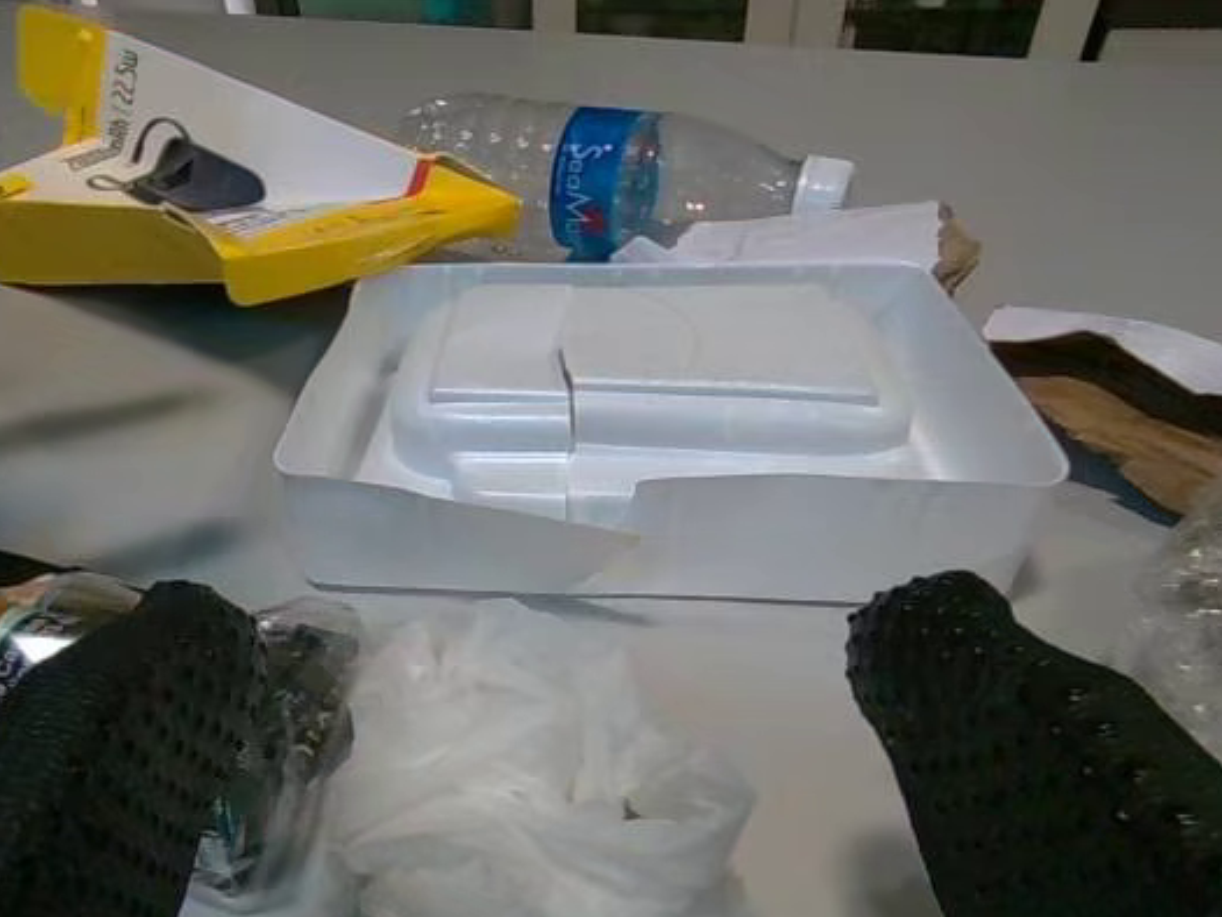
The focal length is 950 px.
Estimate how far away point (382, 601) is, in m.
0.19
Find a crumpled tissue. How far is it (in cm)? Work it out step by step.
Position in the image: (529, 811)
Edge pixels: (337, 848), (745, 790)
Size in pixels = √((745 - 337)² + (848 - 790)²) = 412 px
True size ≈ 5.2 cm
Depth = focal length × true size / size in pixels = 950 × 5.2 / 412 = 12.0 cm
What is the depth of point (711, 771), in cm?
12.2
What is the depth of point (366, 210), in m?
0.27
